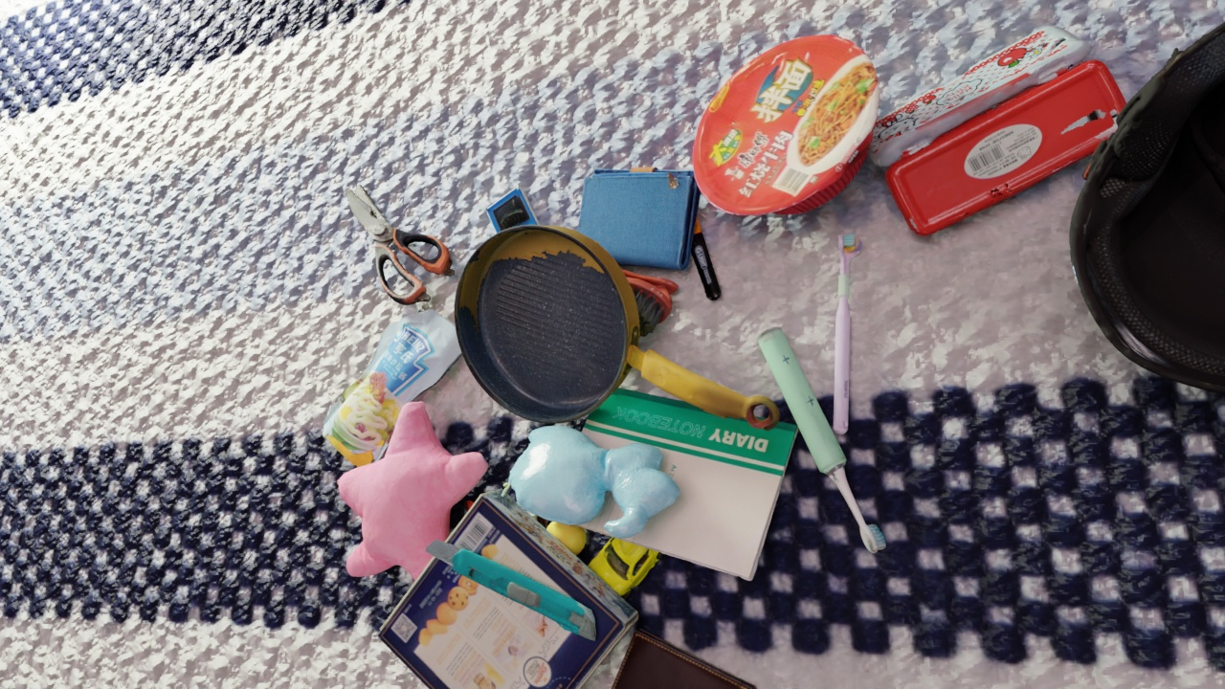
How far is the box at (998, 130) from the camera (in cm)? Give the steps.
Opposite edges: (888, 188), (1108, 68)
Physical size across the view ≈ 22.5 cm
Apparent size = √((1108 − 888)² + (188 − 68)²) = 251 px
Focal length ≈ 880 px
Distance from the camera = focal length × physical size ÷ apparent size = 880 × 22.5 ÷ 251 = 78.9 cm
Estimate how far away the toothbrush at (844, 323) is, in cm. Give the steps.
Opposite edges: (849, 234), (840, 435)
Physical size across the view ≈ 18.6 cm
Apparent size = √((849 − 840)² + (435 − 234)²) = 201 px
Distance from the camera = focal length × physical size ÷ apparent size = 880 × 18.6 ÷ 201 = 81.4 cm
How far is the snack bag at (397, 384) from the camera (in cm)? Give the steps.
Opposite edges: (443, 316), (338, 452)
Physical size across the view ≈ 19.4 cm
Apparent size = √((443 − 338)² + (452 − 316)²) = 172 px
Distance from the camera = focal length × physical size ÷ apparent size = 880 × 19.4 ÷ 172 = 99.3 cm
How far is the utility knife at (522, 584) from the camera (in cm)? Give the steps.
Opposite edges: (431, 542), (596, 628)
Physical size across the view ≈ 16.8 cm
Apparent size = √((596 − 431)² + (628 − 542)²) = 186 px
Distance from the camera = focal length × physical size ÷ apparent size = 880 × 16.8 ÷ 186 = 79.5 cm
